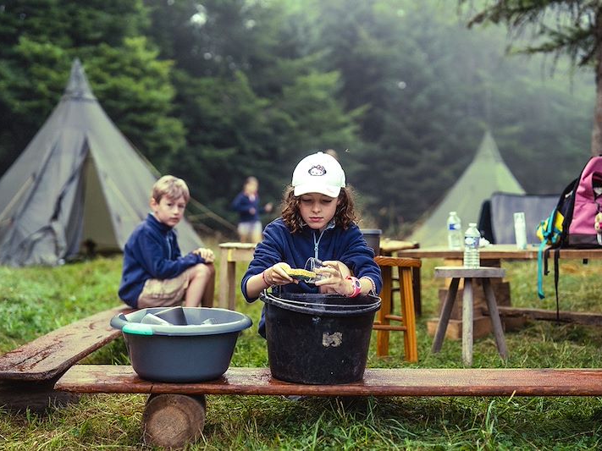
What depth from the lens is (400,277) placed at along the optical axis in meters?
4.03

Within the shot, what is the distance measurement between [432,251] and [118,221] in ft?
18.7

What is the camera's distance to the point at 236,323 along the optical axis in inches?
93.9

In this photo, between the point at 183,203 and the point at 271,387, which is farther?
the point at 183,203

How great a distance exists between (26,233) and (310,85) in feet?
46.7

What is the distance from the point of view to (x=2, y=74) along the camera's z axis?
14974 mm

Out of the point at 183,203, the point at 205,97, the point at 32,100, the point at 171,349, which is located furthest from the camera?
the point at 205,97

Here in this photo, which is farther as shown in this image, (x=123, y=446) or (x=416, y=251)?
(x=416, y=251)

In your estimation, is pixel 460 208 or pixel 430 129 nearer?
pixel 460 208

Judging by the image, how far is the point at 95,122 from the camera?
9.95m

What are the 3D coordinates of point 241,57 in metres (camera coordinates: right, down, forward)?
(-1.90, -5.37, 22.18)

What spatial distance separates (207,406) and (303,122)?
19.2m

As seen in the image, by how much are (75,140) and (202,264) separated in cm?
628

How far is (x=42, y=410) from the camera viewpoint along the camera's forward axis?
9.13ft

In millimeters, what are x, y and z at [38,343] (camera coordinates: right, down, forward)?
(-1159, 524, 3070)

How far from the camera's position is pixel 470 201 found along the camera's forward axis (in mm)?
12925

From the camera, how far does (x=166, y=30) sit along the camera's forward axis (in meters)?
21.4

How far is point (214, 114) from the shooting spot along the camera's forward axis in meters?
19.7

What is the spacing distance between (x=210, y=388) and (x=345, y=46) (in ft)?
82.6

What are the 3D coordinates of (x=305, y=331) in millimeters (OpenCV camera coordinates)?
(14, 358, 2342)

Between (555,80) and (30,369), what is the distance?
32563 mm

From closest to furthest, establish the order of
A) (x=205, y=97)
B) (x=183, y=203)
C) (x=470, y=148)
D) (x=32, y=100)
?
(x=183, y=203)
(x=32, y=100)
(x=205, y=97)
(x=470, y=148)

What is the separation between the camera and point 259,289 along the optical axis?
2.55 meters
